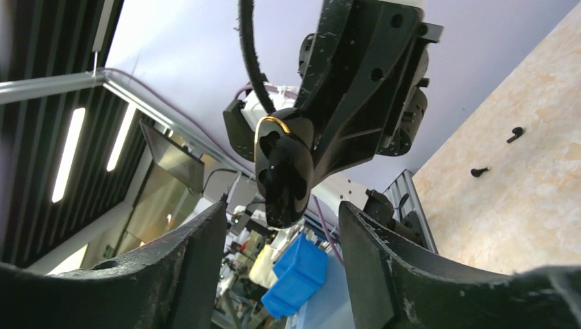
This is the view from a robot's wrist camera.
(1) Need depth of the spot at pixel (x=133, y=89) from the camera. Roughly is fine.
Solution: 36in.
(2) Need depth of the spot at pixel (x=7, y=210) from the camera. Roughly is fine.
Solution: 103in.
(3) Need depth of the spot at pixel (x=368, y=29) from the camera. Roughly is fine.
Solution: 8in.
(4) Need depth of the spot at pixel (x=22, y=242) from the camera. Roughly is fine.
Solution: 122in.
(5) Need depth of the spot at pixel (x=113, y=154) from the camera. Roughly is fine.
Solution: 147in.
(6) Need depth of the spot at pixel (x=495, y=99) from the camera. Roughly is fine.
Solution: 25in.
